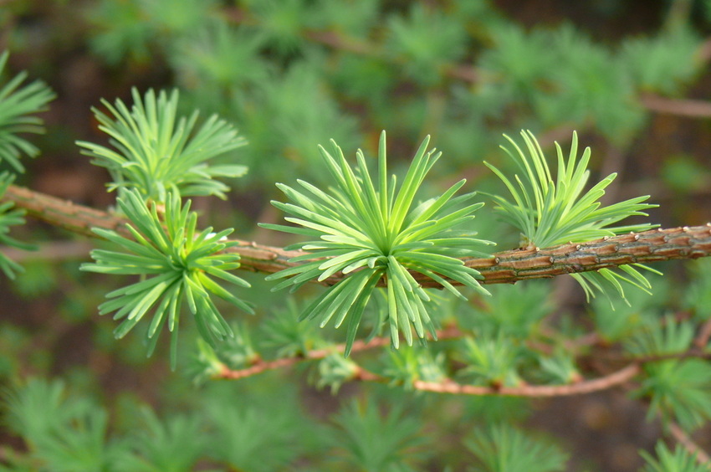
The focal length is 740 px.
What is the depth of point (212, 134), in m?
0.162
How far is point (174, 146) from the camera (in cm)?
16.0
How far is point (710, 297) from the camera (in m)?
0.210
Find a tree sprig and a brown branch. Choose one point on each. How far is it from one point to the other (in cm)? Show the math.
Tree sprig: at (377, 241), depth: about 13.9 cm
Brown branch: at (319, 355), depth: about 18.2 cm
Offset in the image plane: about 3.1 cm
Depth offset = 18.2 - 13.9 = 4.3 cm
Distance = sqrt(offset in the image plane^2 + depth offset^2) = sqrt(3.1^2 + 4.3^2) = 5.3 cm
